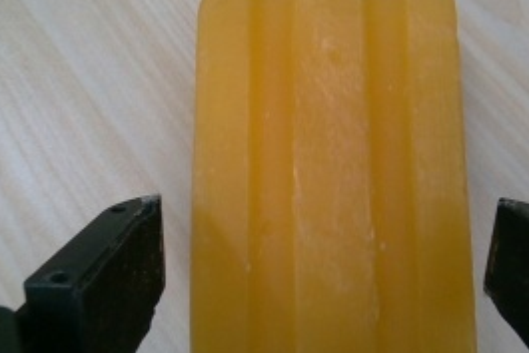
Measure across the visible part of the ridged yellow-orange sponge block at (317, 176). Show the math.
Actual span ≈ 7.0 cm
Edges: (192, 178), (466, 175)
Span in the image = √((466 − 192)² + (178 − 175)²) = 274 px
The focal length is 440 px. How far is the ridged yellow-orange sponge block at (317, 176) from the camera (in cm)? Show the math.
Distance = focal length × actual span ÷ span in the image = 440 × 7.0 ÷ 274 = 11.2 cm
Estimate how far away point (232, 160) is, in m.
0.111
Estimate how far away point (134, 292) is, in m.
0.080
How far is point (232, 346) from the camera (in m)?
0.104
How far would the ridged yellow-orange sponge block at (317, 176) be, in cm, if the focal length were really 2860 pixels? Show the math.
Distance = focal length × actual span ÷ span in the image = 2860 × 7.0 ÷ 274 = 73.1 cm
